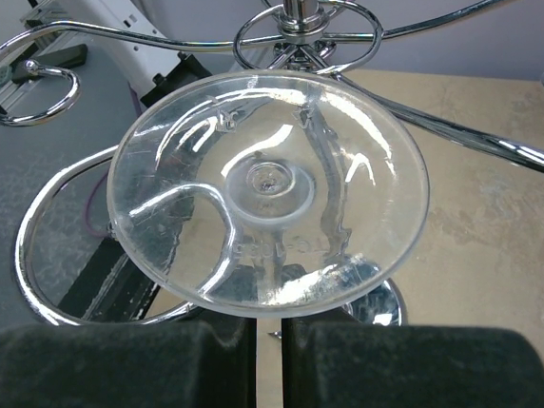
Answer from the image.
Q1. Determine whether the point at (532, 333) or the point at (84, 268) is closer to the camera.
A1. the point at (532, 333)

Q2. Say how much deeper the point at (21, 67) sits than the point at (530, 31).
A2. 311 mm

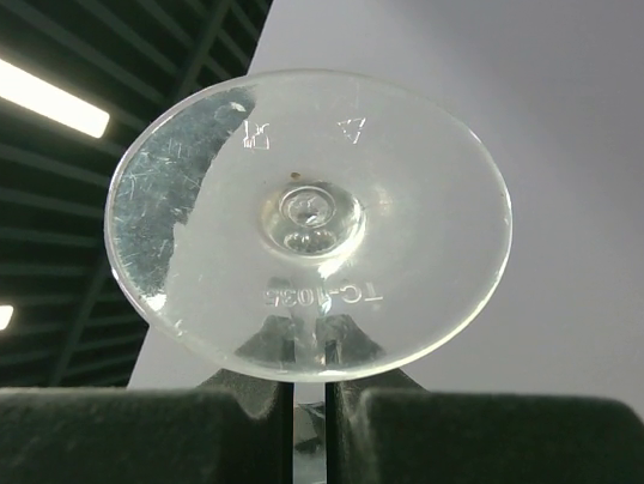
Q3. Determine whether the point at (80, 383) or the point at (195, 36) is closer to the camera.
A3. the point at (195, 36)

